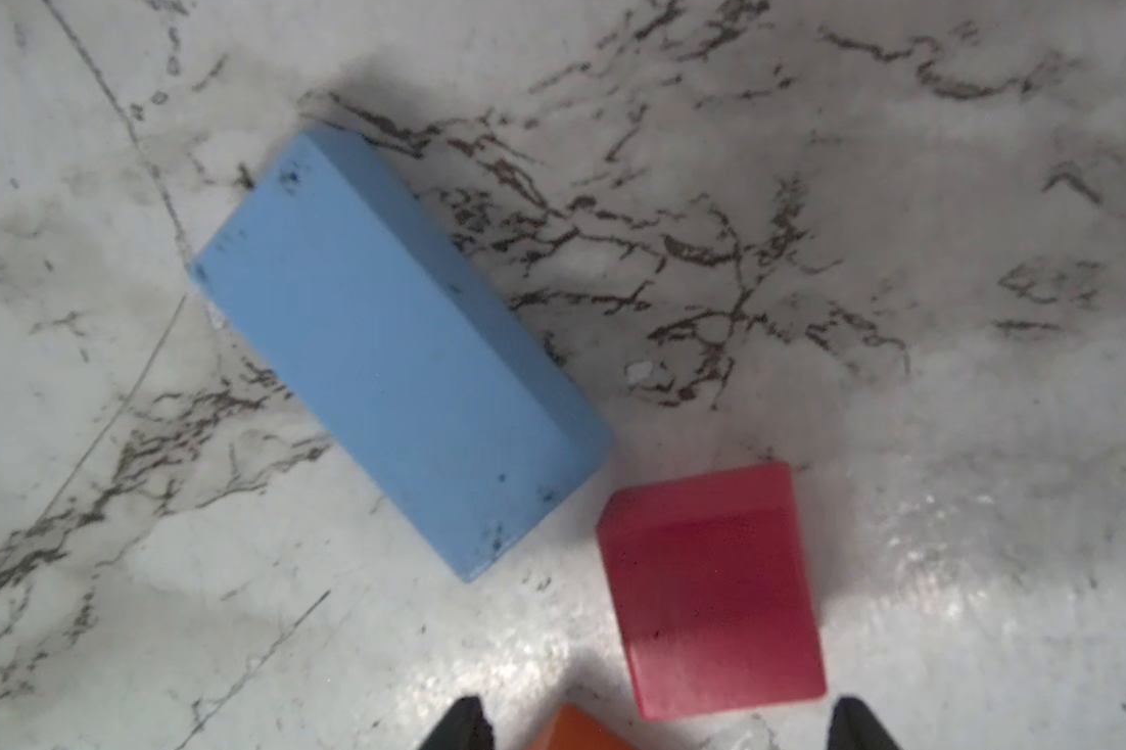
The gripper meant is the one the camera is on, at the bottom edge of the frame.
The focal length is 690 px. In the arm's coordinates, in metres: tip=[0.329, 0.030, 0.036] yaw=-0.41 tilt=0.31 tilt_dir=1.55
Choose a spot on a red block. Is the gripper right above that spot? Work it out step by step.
Red block: at (708, 588)
Spot straight below the gripper: (663, 691)
Gap right in the picture ≈ 0.007 m
Gap up in the picture ≈ 0.016 m
Picture right, in the arm's axes = (cos(yaw), sin(yaw)) = (cos(-0.41), sin(-0.41)) = (0.917, -0.399)
Picture up, in the arm's axes = (-sin(yaw), cos(yaw)) = (0.399, 0.917)
Move = gap right × picture right + gap up × picture up = 0.007 × (0.917, -0.399) + 0.016 × (0.399, 0.917) = (0.013, 0.012) m
New position = tip + move = (0.329, 0.030) + (0.013, 0.012) = (0.342, 0.042) m
Length of the move = √(0.013² + 0.012²) = 0.018 m
Lined up (within 0.02 m)? 0.018 < 0.02, so yes
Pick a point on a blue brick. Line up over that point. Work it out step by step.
Blue brick: at (390, 343)
Spot straight below the gripper: (663, 691)
Gap right in the picture ≈ -0.038 m
Gap up in the picture ≈ 0.050 m
Picture right, in the arm's axes = (cos(yaw), sin(yaw)) = (cos(-0.41), sin(-0.41)) = (0.917, -0.399)
Picture up, in the arm's axes = (-sin(yaw), cos(yaw)) = (0.399, 0.917)
Move = gap right × picture right + gap up × picture up = -0.038 × (0.917, -0.399) + 0.050 × (0.399, 0.917) = (-0.015, 0.061) m
New position = tip + move = (0.329, 0.030) + (-0.015, 0.061) = (0.314, 0.091) m
Length of the move = √((-0.015)² + 0.061²) = 0.063 m
Already lined up (within 0.02 m)? 0.063 ≥ 0.02, so no
